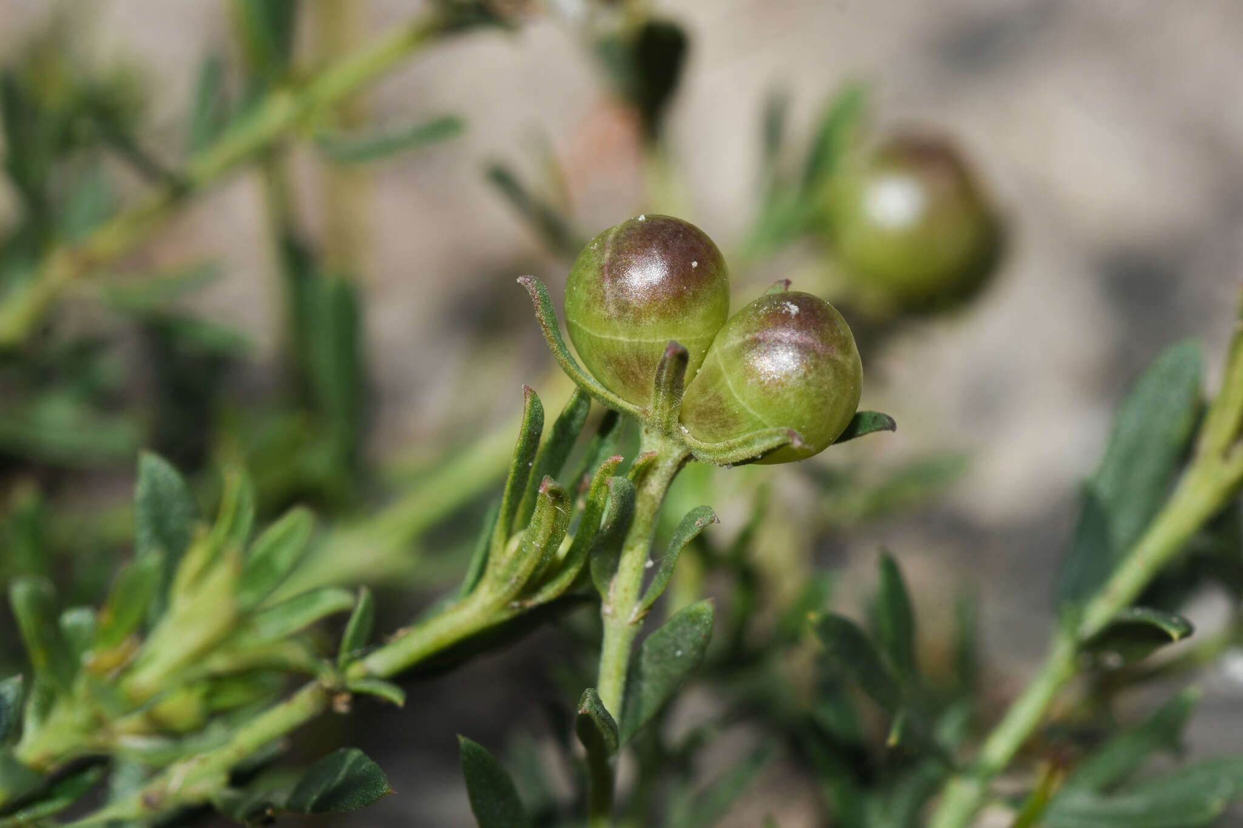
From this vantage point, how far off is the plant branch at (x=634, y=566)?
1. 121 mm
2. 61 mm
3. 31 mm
2.
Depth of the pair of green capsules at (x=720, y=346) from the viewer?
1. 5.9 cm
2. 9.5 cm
1.
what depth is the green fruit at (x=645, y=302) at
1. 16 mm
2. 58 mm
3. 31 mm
2.
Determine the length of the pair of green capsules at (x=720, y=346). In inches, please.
0.4 in
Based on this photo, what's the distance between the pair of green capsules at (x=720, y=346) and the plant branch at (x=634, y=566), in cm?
0.9 cm
